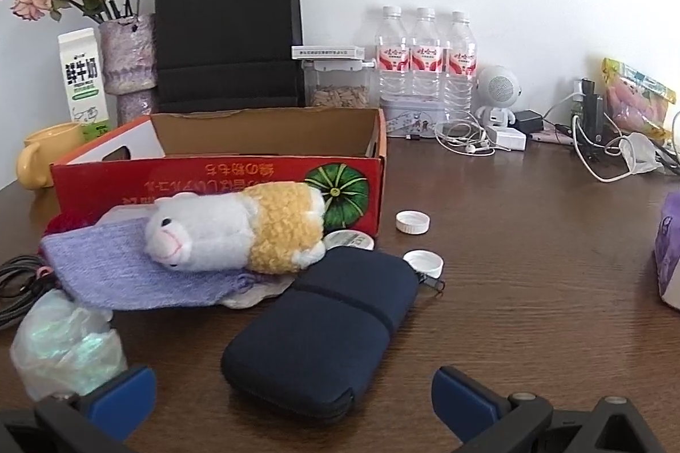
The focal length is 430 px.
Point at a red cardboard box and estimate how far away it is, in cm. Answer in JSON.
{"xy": [225, 138], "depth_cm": 56.1}
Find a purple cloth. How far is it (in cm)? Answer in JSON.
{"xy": [101, 265], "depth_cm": 25.2}
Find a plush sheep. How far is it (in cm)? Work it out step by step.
Pixel: (266, 229)
Edges: (146, 230), (322, 227)
Apparent size = sqrt((322 - 146)^2 + (230 - 227)^2) = 176 px
Real size: about 11.3 cm
Distance = focal length * real size / apparent size = 430 * 11.3 / 176 = 27.6 cm
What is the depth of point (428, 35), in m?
0.656
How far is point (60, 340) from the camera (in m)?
0.180
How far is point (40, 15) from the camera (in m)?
0.558
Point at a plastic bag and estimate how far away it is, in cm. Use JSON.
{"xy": [67, 347], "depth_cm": 18.1}
